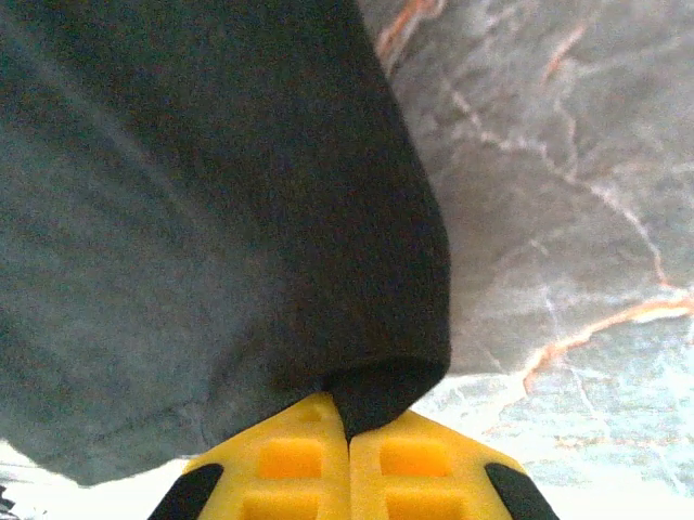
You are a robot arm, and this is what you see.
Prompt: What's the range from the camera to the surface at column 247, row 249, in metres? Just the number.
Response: 0.074

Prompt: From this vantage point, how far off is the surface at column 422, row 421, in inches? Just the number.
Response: 3.0

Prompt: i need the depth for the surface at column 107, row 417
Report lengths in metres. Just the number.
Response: 0.120

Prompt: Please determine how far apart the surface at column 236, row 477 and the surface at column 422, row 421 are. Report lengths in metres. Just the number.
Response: 0.033

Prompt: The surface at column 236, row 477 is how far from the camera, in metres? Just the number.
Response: 0.060

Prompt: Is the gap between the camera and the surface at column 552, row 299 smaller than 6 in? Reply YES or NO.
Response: YES

